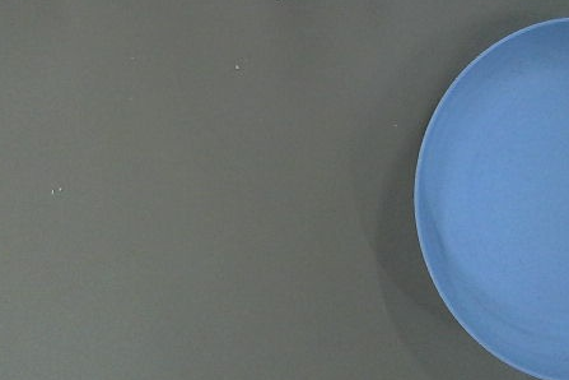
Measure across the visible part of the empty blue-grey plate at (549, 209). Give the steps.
True size ≈ 21.2 cm
Edges: (537, 23), (537, 378)
Size in the image = 378 − 23 = 355 px
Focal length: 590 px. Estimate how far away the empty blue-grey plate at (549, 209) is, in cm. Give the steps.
Distance from the camera = focal length × true size / size in the image = 590 × 21.2 / 355 = 35.2 cm
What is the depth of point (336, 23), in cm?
37.9
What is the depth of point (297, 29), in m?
0.377
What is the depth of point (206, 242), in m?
0.364
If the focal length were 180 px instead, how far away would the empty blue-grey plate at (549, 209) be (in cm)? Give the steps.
Distance from the camera = focal length × true size / size in the image = 180 × 21.2 / 355 = 10.7 cm
